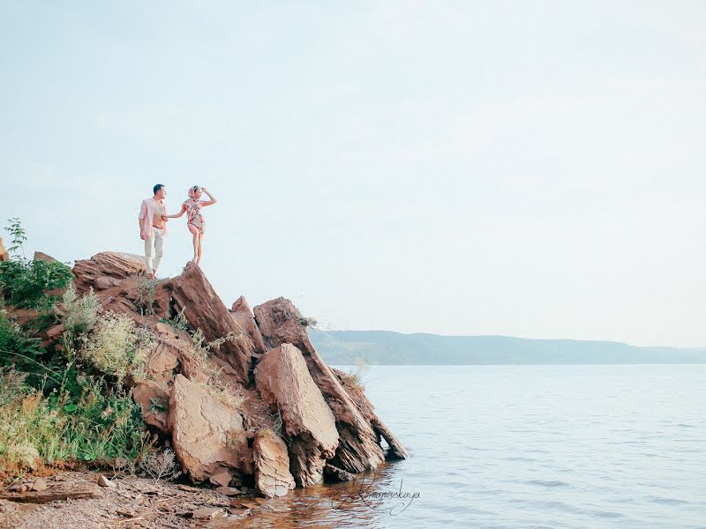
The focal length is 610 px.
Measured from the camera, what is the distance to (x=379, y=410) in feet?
120

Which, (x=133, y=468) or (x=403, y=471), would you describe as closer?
(x=133, y=468)

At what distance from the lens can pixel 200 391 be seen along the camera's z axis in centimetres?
1263

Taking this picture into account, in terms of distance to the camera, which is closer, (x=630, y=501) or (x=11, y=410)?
(x=11, y=410)

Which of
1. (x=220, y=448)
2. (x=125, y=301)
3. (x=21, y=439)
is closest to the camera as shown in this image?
(x=21, y=439)

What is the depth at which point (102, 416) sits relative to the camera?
456 inches

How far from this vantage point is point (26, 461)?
951 cm

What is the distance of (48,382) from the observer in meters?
12.3

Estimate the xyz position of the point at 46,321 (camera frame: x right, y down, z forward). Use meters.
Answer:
(-6.78, 1.26, 13.69)

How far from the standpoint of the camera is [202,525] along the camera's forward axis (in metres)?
9.45

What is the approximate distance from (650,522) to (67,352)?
470 inches

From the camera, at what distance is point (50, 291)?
14613mm

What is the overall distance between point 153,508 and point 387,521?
4.03 meters

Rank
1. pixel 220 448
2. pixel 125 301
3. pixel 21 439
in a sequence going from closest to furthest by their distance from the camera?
pixel 21 439, pixel 220 448, pixel 125 301

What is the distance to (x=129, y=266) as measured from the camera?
16.8m

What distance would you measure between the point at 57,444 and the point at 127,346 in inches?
106

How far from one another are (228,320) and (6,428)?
6.23 meters

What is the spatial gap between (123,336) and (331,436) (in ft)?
16.2

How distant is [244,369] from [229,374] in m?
0.35

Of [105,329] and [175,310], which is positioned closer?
[105,329]

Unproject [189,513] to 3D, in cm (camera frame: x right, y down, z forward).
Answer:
(-260, 396, 977)

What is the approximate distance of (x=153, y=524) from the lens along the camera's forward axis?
8985 mm

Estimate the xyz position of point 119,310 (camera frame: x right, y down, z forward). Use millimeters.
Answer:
(-5584, 1111, 14776)
